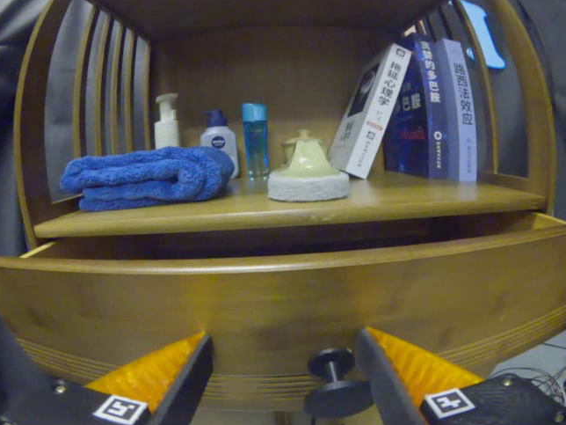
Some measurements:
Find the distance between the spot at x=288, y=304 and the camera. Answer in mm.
Estimated at 135 millimetres.
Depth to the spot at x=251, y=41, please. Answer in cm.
The depth is 48.9 centimetres.
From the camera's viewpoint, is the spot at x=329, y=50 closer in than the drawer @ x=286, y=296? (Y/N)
N.
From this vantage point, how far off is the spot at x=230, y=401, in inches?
About 5.7 inches from the camera.
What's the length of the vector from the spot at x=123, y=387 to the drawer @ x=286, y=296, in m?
They're about 0.090 metres apart.
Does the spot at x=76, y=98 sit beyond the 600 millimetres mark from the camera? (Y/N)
N.
